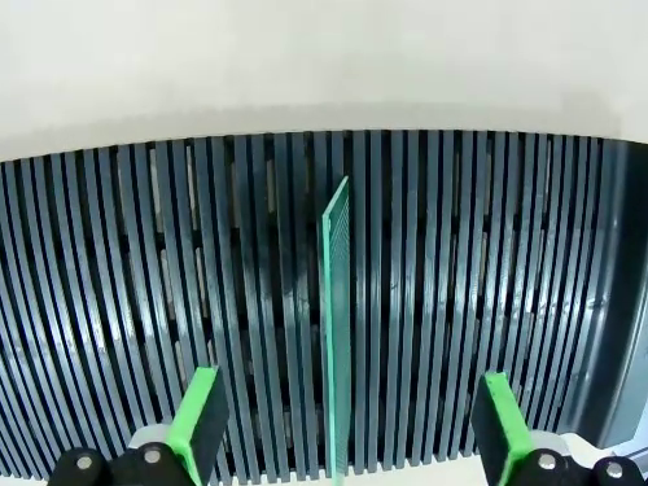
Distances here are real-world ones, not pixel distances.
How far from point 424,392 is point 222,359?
10.0 centimetres

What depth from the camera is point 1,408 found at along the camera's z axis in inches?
7.80

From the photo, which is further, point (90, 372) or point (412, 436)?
point (412, 436)

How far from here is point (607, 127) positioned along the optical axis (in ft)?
0.713

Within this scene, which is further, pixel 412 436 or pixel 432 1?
pixel 412 436

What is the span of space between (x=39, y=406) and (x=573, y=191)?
29.0 centimetres

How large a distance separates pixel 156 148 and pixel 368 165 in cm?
8.7

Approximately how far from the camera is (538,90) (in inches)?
8.18

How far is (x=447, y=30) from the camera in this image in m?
0.196

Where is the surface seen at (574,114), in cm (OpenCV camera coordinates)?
(13.2, -6.9, 21.3)

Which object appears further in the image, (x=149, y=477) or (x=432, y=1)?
(x=432, y=1)

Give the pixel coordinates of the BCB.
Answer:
[338,305]

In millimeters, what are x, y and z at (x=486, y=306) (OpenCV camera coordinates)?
(78, 30, 210)

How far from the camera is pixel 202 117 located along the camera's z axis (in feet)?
0.639

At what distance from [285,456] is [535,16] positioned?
0.852 ft

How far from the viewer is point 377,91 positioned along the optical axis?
0.201 m

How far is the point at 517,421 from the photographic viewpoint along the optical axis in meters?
0.106

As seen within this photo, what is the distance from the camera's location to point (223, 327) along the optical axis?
0.652 feet
